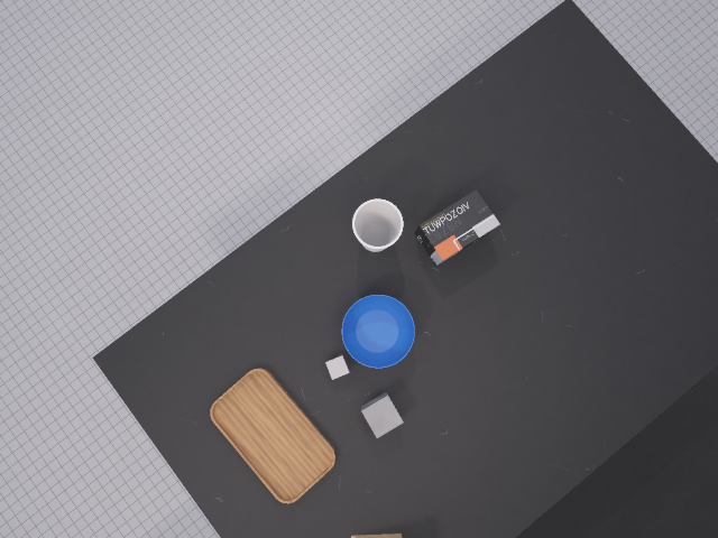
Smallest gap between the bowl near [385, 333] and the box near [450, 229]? 3.3 inches
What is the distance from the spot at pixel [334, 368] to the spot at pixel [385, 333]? 3.7 inches
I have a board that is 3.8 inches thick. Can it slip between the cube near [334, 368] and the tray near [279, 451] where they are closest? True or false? false
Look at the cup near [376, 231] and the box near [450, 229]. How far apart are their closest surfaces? 1.2 inches
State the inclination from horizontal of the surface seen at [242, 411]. 0 deg
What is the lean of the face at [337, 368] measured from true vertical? 90 deg
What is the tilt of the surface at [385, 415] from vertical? 90 deg
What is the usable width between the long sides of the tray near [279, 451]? 4.0 inches
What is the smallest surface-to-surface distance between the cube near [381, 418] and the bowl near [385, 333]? 1.6 inches
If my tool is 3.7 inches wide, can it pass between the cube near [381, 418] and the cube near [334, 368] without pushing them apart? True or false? false
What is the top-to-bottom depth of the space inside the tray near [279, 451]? 0.4 inches
